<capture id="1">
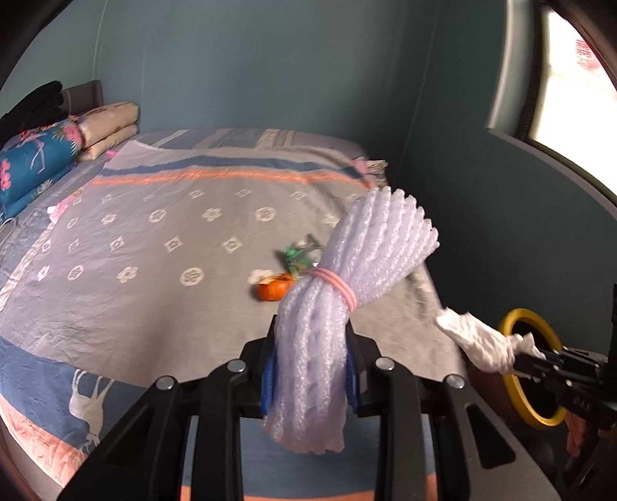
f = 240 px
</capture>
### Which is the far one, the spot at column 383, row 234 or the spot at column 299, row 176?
The spot at column 299, row 176 is the farther one.

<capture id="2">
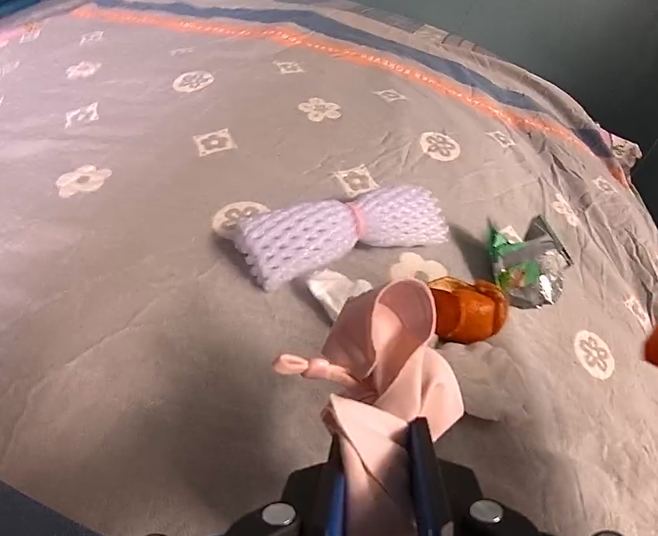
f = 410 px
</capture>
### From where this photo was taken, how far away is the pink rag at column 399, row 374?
4.5 inches, roughly.

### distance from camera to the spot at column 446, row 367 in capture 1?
It's about 12.4 inches away.

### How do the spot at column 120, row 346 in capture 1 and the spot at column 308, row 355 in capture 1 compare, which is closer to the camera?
The closer one is the spot at column 308, row 355 in capture 1.

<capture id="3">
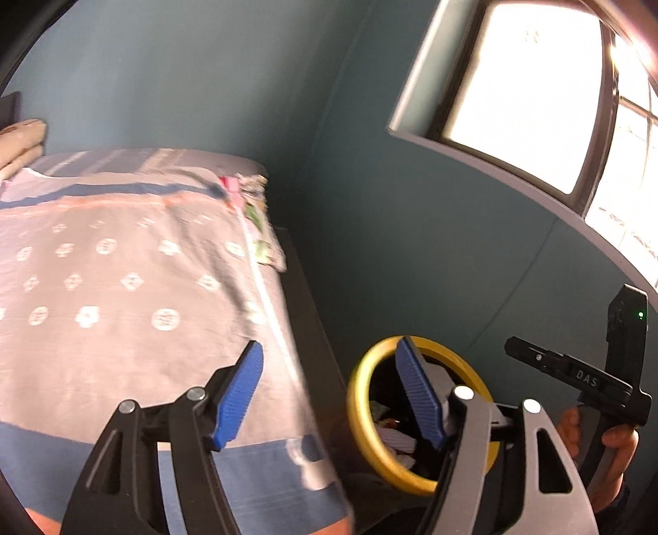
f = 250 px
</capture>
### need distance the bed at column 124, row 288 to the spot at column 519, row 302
Around 28.8 inches, point to point.

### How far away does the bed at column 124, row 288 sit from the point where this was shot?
Close to 13.7 inches.

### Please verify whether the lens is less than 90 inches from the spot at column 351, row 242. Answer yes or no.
Yes

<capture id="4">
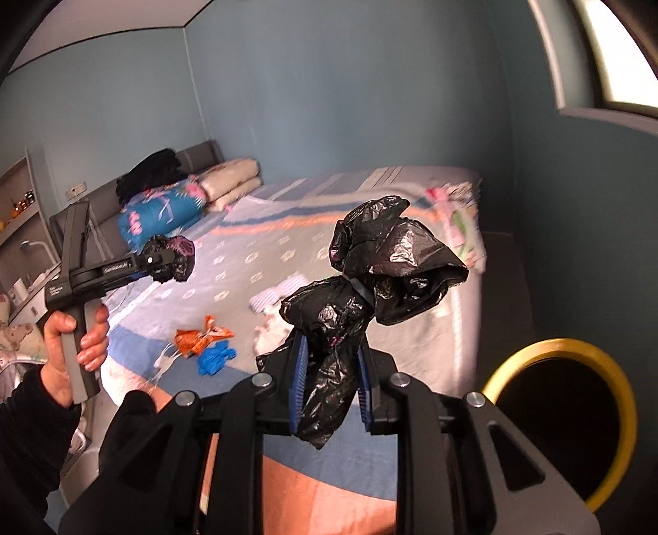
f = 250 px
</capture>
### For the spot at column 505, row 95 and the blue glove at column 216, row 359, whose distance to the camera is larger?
The spot at column 505, row 95.

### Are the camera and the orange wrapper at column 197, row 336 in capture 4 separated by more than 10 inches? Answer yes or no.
Yes

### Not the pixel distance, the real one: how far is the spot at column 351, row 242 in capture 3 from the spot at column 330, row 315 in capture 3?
Approximately 12.9 inches.

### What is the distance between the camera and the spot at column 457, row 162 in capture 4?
Somewhere near 55.3 inches.

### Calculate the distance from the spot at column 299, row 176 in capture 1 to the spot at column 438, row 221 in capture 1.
Straight line: 29.8 inches.

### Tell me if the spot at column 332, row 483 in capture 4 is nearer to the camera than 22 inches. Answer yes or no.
Yes

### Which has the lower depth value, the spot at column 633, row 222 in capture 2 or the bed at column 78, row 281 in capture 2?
The bed at column 78, row 281 in capture 2, it seems.

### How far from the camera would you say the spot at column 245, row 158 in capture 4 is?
I'd say 86.4 inches.

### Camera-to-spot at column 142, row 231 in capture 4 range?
The spot at column 142, row 231 in capture 4 sits about 48.4 inches away.

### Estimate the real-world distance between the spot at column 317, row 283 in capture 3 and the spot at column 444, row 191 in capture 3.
I get 31.3 inches.

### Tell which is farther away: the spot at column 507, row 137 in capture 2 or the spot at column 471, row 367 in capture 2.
That's the spot at column 507, row 137 in capture 2.

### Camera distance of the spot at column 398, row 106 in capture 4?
54.1 inches or so.

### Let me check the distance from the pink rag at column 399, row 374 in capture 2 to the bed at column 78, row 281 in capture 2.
Straight line: 8.2 inches.

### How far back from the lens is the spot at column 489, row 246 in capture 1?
It's roughly 26.7 inches from the lens.

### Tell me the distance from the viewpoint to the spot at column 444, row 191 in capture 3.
22.4 inches from the camera.

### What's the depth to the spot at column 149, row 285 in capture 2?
Depth: 9.1 inches.

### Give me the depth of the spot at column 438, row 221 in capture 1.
About 41.3 inches from the camera.

